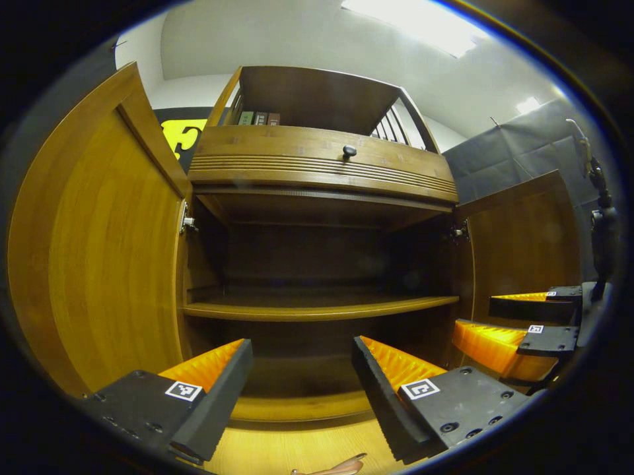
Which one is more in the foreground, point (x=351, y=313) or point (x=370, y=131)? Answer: point (x=351, y=313)
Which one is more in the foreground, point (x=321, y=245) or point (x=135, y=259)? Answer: point (x=135, y=259)
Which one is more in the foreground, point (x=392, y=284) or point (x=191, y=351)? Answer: point (x=191, y=351)
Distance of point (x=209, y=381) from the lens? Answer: 0.072 metres
